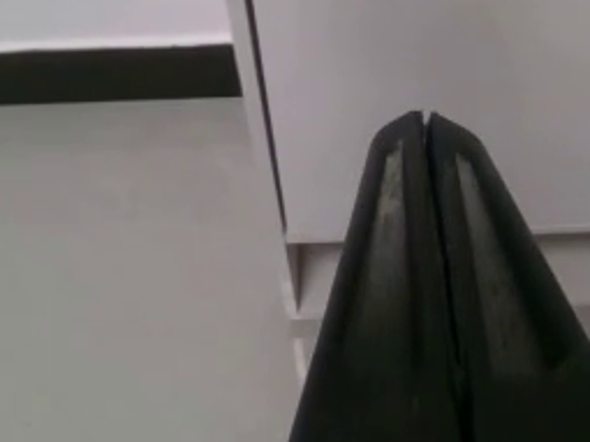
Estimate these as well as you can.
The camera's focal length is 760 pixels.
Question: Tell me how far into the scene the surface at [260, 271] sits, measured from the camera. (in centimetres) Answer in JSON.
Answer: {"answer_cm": 62.9}

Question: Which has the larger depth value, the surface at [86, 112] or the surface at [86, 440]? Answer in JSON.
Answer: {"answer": "surface at [86, 112]"}

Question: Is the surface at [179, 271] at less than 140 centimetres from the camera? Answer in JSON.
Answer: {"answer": true}

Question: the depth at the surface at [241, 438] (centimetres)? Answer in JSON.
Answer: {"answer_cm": 56.4}

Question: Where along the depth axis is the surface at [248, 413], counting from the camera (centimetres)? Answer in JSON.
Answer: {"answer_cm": 57.3}

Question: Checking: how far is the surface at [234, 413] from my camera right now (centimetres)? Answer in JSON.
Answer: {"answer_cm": 57.4}

